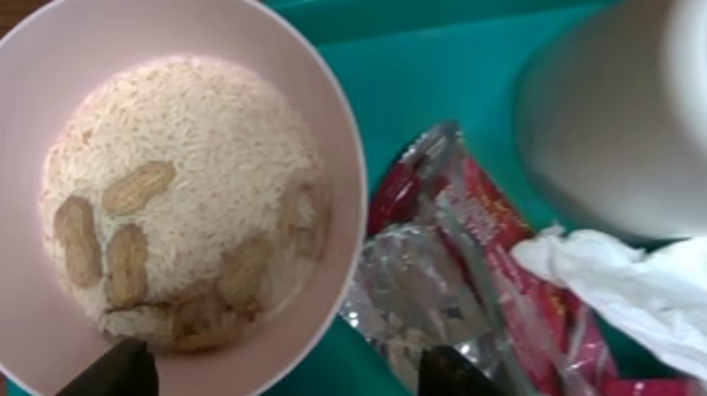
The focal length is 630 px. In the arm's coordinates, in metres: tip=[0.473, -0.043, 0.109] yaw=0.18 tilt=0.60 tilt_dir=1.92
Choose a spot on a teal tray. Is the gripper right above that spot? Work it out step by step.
Teal tray: at (426, 37)
Going straight down, the gripper lands at: (313, 317)
Error right in the image ≈ 0.034 m
Error up in the image ≈ 0.086 m
Image right, in the arm's axes = (cos(yaw), sin(yaw)) = (cos(0.18), sin(0.18)) = (0.984, 0.179)
Image up, in the arm's axes = (-sin(yaw), cos(yaw)) = (-0.179, 0.984)
Move = error right × image right + error up × image up = 0.034 × (0.984, 0.179) + 0.086 × (-0.179, 0.984) = (0.018, 0.091) m
Goal = tip + move = (0.473, -0.043) + (0.018, 0.091) = (0.491, 0.048) m
Distance to move = √(0.018² + 0.091²) = 0.093 m
Lined up (within 0.02 m)? 0.093 ≥ 0.02, so no
